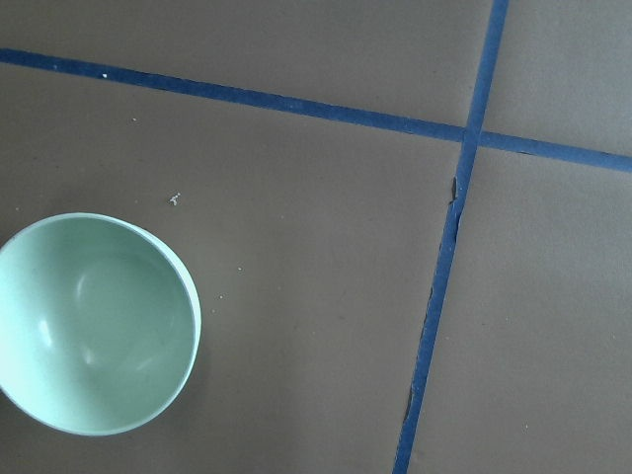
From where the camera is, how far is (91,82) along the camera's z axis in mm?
306

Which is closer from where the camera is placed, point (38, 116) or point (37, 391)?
point (37, 391)

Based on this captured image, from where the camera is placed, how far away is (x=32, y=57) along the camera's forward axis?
306 mm

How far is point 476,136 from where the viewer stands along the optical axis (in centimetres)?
29.9

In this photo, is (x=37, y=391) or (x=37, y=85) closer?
(x=37, y=391)

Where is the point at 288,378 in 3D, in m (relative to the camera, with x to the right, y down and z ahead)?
(-0.020, 0.101, 0.322)

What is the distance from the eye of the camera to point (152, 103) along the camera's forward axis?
30.6cm

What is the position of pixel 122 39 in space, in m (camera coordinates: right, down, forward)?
(-0.129, -0.131, 0.303)

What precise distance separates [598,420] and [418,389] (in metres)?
0.127

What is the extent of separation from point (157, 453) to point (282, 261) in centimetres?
17.0

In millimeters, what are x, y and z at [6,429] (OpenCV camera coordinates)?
(-228, 142, 333)

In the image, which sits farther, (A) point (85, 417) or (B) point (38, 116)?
(B) point (38, 116)

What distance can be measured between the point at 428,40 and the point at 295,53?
0.282 ft

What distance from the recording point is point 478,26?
0.292 metres

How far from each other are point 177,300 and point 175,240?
0.138 ft

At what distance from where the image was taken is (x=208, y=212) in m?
0.312

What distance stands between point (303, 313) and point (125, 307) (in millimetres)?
120

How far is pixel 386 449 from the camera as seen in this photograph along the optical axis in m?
0.324

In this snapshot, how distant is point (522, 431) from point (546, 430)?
0.016 metres

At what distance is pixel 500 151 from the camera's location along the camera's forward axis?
299mm

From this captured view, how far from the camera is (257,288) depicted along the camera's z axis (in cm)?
31.6
